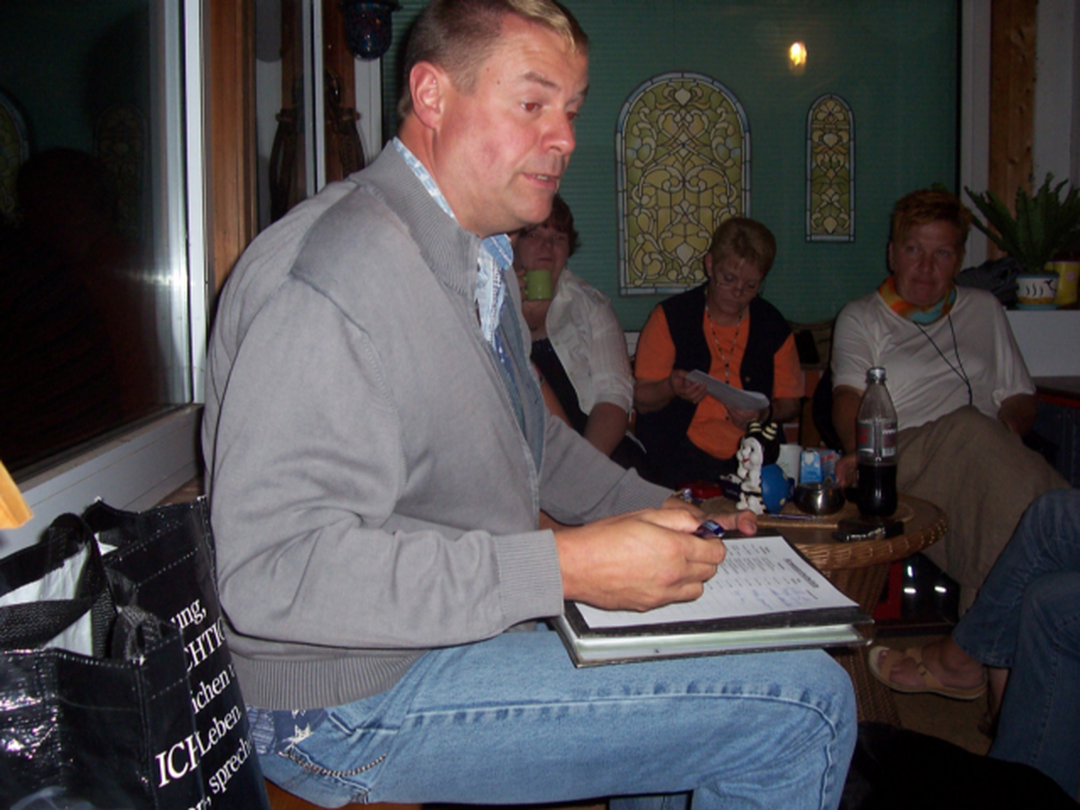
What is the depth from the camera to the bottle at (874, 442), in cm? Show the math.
Opposite edges: (876, 366), (875, 517)
Real span across the line of sight: about 24.4 cm
Span in pixels = sqrt((876 - 875)^2 + (517 - 366)^2) = 151 px
Focal length: about 1060 px
Distance from the camera = focal length * real span / span in pixels = 1060 * 24.4 / 151 = 171.3 cm
